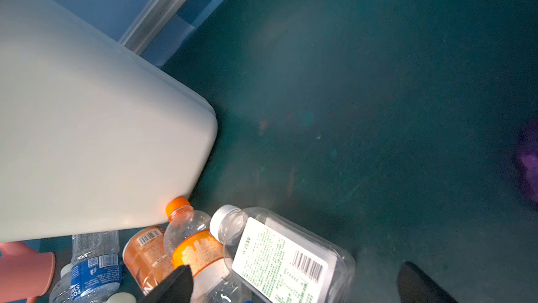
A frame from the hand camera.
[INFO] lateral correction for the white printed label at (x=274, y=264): left
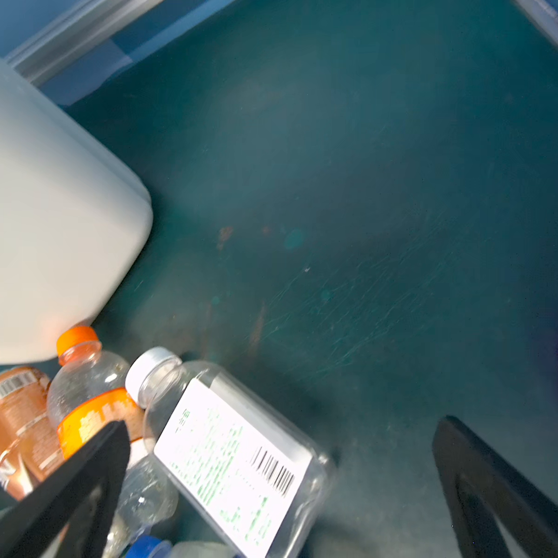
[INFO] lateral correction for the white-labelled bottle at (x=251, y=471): left
